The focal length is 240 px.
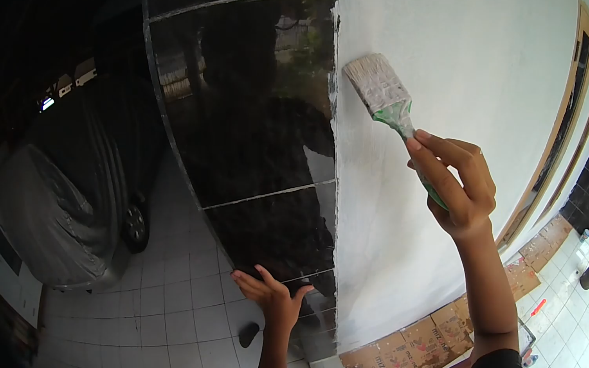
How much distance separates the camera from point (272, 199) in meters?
0.344

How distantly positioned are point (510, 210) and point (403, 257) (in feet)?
1.930

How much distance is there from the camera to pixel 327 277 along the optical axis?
0.520m

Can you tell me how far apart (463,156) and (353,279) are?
1.576 feet

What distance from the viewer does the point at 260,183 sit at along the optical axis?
32.0cm

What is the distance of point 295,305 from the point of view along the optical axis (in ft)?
1.566

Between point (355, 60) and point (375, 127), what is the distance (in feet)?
0.339

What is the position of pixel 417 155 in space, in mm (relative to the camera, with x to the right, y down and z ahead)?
(111, -26, 198)

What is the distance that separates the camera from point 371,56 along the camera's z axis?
23.1cm

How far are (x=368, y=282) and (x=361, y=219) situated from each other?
0.980ft

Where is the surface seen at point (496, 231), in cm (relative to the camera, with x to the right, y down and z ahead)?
(85.2, 22.6, 75.0)

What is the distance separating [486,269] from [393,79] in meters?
0.272

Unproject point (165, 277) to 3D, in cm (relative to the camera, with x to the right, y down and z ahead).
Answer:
(-127.4, 88.6, 194.9)

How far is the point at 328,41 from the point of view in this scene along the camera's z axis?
0.733 feet

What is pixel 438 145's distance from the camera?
18.9 cm

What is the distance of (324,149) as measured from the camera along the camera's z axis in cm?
31.0

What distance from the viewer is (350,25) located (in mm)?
215
